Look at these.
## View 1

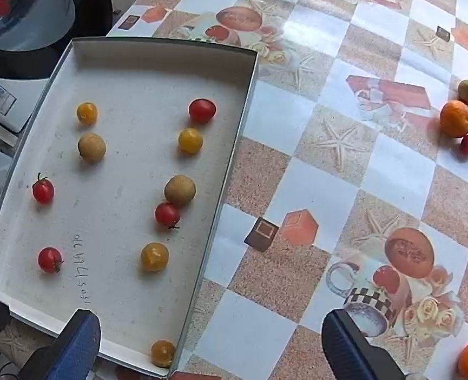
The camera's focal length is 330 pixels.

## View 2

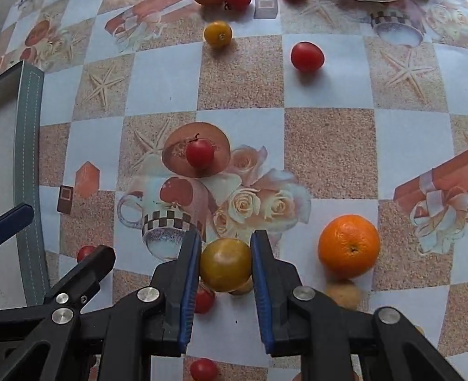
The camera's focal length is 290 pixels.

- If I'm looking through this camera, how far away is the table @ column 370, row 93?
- 18.2 cm
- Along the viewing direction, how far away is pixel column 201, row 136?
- 20.7 cm
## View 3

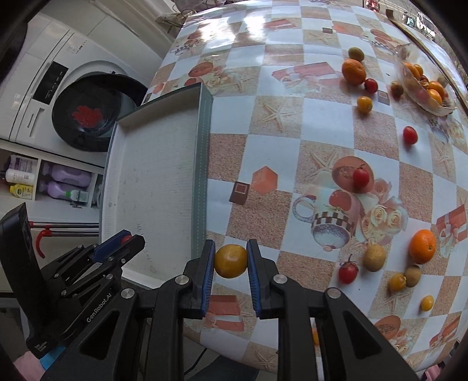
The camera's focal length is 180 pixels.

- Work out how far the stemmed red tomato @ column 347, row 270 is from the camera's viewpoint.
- 14.0 cm
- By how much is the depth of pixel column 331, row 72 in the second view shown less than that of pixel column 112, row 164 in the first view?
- 10.9 cm
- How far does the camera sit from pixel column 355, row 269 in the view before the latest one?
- 15.0 cm
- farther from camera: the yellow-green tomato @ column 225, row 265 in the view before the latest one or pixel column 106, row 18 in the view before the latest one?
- Pixel column 106, row 18 in the view before the latest one
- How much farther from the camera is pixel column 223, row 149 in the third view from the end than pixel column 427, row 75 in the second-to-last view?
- 12.7 cm
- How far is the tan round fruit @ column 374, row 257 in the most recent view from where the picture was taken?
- 12.6 cm
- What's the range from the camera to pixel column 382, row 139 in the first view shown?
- 29.5 cm
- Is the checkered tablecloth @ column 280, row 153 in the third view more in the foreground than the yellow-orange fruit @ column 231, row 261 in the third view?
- Nope
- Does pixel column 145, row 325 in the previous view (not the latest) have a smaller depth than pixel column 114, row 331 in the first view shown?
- Yep
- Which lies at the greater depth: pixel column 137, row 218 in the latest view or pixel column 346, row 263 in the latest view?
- Pixel column 137, row 218 in the latest view
